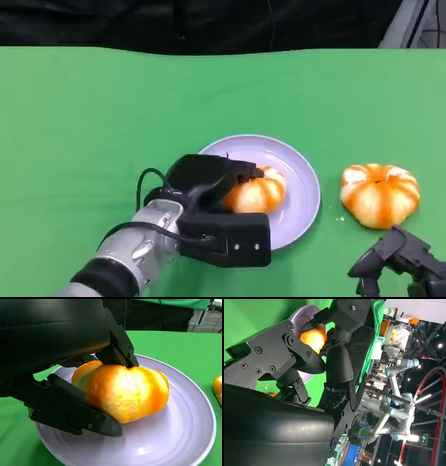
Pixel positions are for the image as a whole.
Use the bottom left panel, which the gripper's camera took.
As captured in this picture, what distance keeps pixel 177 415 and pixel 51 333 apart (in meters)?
0.157

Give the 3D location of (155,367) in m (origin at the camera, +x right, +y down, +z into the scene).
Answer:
(0.069, -0.025, 0.221)

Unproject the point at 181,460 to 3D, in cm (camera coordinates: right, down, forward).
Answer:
(5.8, 6.5, 11.3)

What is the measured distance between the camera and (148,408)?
0.396ft

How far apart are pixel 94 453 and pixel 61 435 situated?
0.119ft

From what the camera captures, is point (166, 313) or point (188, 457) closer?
point (188, 457)

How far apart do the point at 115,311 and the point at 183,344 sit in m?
0.495

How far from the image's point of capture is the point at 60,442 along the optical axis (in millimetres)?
123

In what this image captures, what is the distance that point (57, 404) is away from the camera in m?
0.082

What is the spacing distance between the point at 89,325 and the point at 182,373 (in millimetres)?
162

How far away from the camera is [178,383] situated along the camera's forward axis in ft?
0.632

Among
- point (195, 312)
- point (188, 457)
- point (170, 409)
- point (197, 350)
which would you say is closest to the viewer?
point (188, 457)

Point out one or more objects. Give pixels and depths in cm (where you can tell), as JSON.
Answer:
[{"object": "bread", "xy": [128, 393]}, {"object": "plate", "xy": [180, 438], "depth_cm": 13.6}]

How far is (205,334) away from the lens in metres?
0.436

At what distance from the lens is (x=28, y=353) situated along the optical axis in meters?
0.055

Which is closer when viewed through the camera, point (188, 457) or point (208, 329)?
point (188, 457)

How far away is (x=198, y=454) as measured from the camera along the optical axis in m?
0.108

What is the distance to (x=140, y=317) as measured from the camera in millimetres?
746
